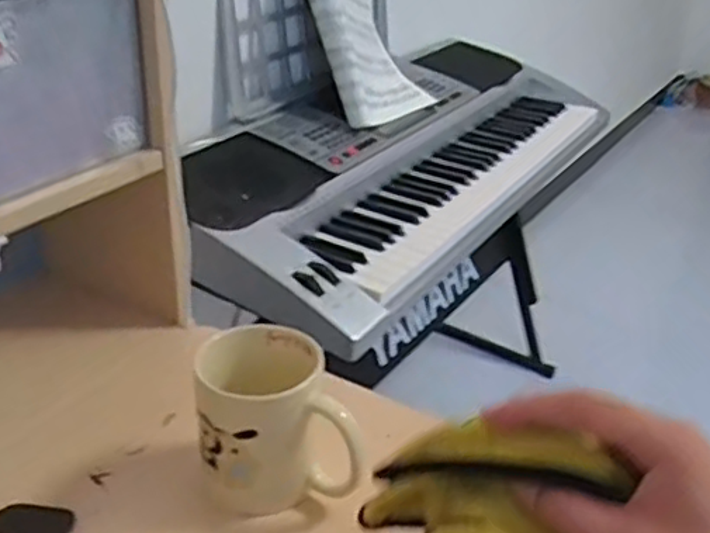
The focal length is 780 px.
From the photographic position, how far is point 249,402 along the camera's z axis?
18.65 inches

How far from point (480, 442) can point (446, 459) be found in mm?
18

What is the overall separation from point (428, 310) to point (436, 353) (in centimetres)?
55.4

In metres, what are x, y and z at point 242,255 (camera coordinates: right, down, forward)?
(-0.125, -0.012, 0.866)

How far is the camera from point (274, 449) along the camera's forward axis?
48.5 centimetres

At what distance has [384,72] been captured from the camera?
130.7 cm

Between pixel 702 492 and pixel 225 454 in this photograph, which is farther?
pixel 225 454

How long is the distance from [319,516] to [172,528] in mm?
95

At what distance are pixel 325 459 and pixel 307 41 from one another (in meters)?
0.876

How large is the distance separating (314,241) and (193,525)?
51.9 centimetres

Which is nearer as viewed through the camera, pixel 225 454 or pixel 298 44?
pixel 225 454

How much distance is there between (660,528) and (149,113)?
481 mm

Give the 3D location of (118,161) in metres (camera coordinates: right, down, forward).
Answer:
(-0.180, -0.080, 0.594)

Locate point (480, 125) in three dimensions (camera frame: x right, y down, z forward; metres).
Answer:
(0.223, -0.251, 1.397)

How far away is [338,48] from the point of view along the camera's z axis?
3.794 feet

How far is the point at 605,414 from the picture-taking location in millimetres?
312

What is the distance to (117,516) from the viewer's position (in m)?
0.498

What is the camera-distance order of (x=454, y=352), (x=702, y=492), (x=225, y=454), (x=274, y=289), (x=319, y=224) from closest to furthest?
(x=702, y=492), (x=225, y=454), (x=274, y=289), (x=319, y=224), (x=454, y=352)

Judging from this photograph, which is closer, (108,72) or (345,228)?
(108,72)

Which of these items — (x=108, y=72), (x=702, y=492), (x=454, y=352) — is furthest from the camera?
(x=454, y=352)

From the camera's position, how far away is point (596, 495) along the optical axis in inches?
12.06

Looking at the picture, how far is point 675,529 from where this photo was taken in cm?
29.0

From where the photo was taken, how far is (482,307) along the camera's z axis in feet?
6.090
